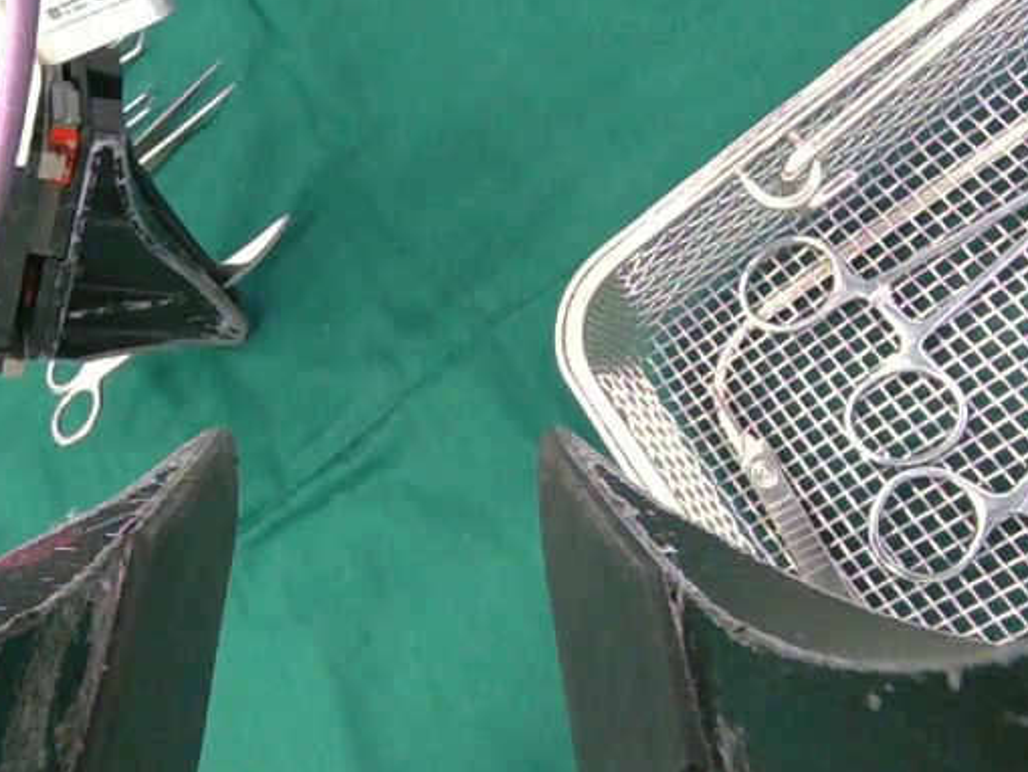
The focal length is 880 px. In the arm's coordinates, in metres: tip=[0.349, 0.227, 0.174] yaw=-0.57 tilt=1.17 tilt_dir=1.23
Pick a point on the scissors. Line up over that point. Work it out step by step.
Scissors: pixel (79, 389)
Going straight down, the gripper lands at: (616, 494)
Offset right in the image ≈ -0.254 m
Offset up in the image ≈ 0.056 m
Image right, in the arm's axes = (cos(yaw), sin(yaw)) = (cos(-0.57), sin(-0.57)) = (0.842, -0.540)
Image up, in the arm's axes = (-sin(yaw), cos(yaw)) = (0.540, 0.842)
Move = offset right · image right + offset up · image up = -0.254 · (0.842, -0.540) + 0.056 · (0.540, 0.842) = (-0.184, 0.184) m
Goal = tip + move = (0.349, 0.227) + (-0.184, 0.184) = (0.165, 0.411) m
Length of the move = √((-0.184)² + 0.184²) = 0.260 m
Lined up to begin with (within 0.02 m)? 0.260 ≥ 0.02, so no
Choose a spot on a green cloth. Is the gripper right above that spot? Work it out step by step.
Green cloth: pixel (507, 19)
Going straight down, the gripper lands at: (616, 494)
Offset right in the image ≈ -0.031 m
Offset up in the image ≈ 0.182 m
Image right, in the arm's axes = (cos(yaw), sin(yaw)) = (cos(-0.57), sin(-0.57)) = (0.842, -0.540)
Image up, in the arm's axes = (-sin(yaw), cos(yaw)) = (0.540, 0.842)
Move = offset right · image right + offset up · image up = -0.031 · (0.842, -0.540) + 0.182 · (0.540, 0.842) = (0.072, 0.170) m
Goal = tip + move = (0.349, 0.227) + (0.072, 0.170) = (0.421, 0.397) m
Length of the move = √(0.072² + 0.170²) = 0.185 m
Lined up (within 0.02 m)? 0.185 ≥ 0.02, so no
